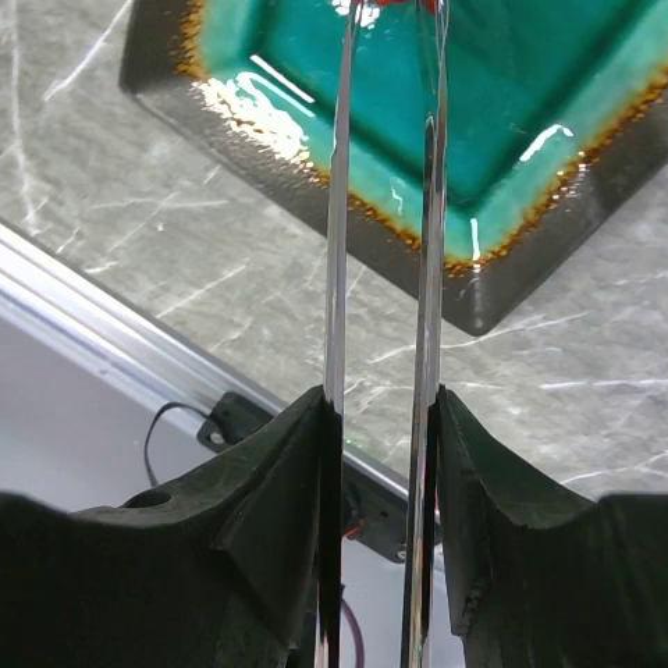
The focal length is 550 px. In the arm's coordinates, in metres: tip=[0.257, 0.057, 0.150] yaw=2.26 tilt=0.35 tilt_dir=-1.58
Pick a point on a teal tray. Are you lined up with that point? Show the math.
Teal tray: at (571, 84)
Where the gripper would land: (466, 204)
Gap right in the image: about 0.036 m
Gap up in the image: about 0.053 m
Image right, in the arm's axes = (cos(yaw), sin(yaw)) = (cos(2.26), sin(2.26)) = (-0.636, 0.772)
Image up, in the arm's axes = (-sin(yaw), cos(yaw)) = (-0.772, -0.636)
Move = gap right * image right + gap up * image up = 0.036 * (-0.636, 0.772) + 0.053 * (-0.772, -0.636) = (-0.064, -0.006) m
New position = tip + move = (0.257, 0.057) + (-0.064, -0.006) = (0.193, 0.051) m
Distance to move = sqrt((-0.064)^2 + (-0.006)^2) = 0.064 m
Lined up (within 0.02 m)? 0.064 >= 0.02, so no
